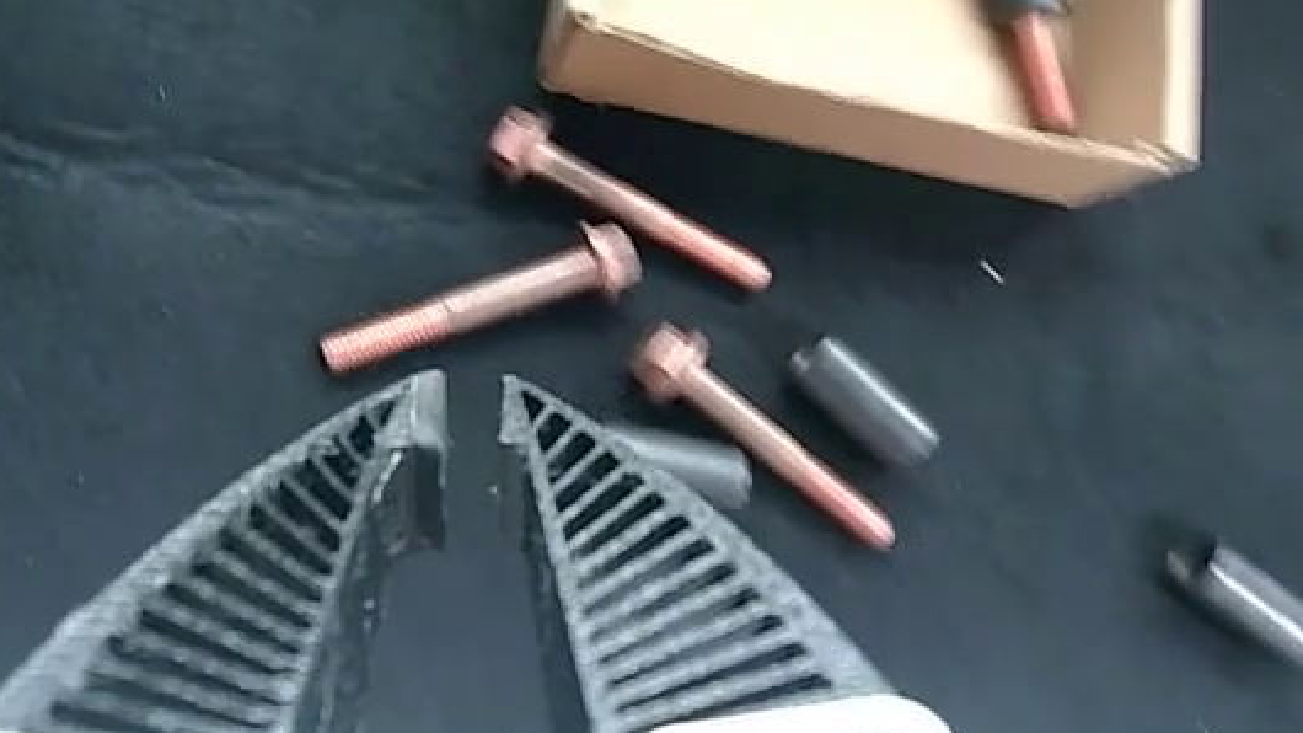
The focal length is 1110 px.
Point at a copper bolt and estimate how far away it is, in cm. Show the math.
Location: (519, 138)
Endpoints: (492, 132), (771, 271)
Span in pixels = sqrt((771 - 492)**2 + (271 - 132)**2) = 312 px
True span ~ 7.4 cm
Distance from the camera = focal length * true span / span in pixels = 1110 * 7.4 / 312 = 26.3 cm
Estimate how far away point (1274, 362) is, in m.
0.29
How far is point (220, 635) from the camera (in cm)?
9.2
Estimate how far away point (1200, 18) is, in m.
0.31
